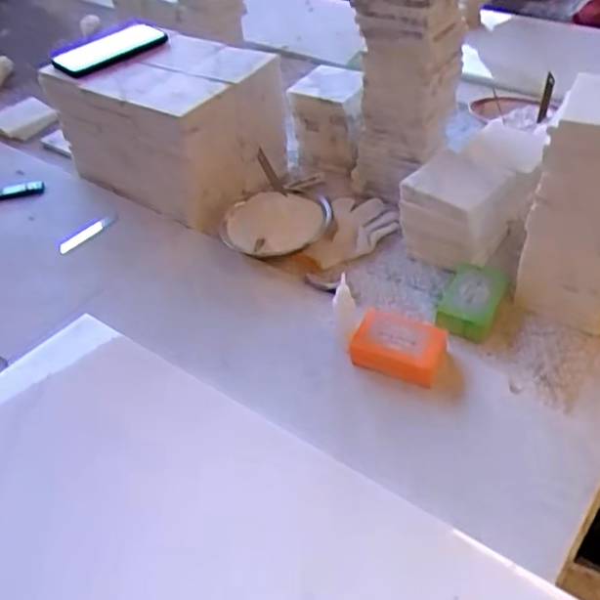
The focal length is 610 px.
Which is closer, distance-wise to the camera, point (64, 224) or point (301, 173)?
point (64, 224)

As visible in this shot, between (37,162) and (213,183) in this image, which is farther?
(37,162)

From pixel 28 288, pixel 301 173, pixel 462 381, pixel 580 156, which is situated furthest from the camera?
pixel 301 173

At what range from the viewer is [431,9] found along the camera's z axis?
0.747 m

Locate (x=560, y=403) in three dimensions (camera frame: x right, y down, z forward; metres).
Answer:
(0.270, 0.107, 0.637)

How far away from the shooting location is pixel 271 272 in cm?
82.1

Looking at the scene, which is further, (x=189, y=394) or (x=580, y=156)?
(x=189, y=394)

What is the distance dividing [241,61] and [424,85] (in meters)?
0.261

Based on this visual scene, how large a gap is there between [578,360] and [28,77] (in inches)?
49.86

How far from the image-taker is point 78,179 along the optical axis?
1013 millimetres

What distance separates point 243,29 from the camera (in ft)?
4.548

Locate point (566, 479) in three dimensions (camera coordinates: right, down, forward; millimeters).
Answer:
(249, 168, 574)

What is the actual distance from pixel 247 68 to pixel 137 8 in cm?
69.9

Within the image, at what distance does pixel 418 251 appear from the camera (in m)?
0.822

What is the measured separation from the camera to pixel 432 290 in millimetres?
774

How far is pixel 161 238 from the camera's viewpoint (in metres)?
0.904

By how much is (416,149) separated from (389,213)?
99 mm

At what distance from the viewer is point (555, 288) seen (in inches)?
27.63

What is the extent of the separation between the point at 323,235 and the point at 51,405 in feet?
1.320

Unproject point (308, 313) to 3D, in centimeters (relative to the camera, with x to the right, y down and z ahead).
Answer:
(1.0, 1.6, 75.7)

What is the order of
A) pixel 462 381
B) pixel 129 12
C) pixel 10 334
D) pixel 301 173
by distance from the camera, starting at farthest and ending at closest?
pixel 129 12, pixel 301 173, pixel 10 334, pixel 462 381

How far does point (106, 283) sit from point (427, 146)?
18.87 inches

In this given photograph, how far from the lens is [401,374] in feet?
2.156
